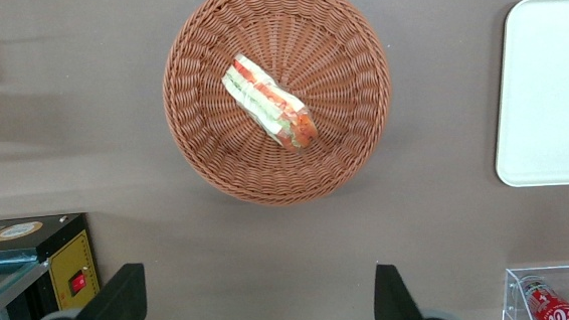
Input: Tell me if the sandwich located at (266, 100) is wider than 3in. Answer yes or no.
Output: no
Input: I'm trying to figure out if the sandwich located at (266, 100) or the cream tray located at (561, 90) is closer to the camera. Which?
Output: sandwich
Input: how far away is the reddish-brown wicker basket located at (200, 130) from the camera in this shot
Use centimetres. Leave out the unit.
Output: 54.3
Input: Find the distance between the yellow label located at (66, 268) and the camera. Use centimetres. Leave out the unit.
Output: 53.0
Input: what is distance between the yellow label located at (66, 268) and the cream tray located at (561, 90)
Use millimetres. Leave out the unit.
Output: 732
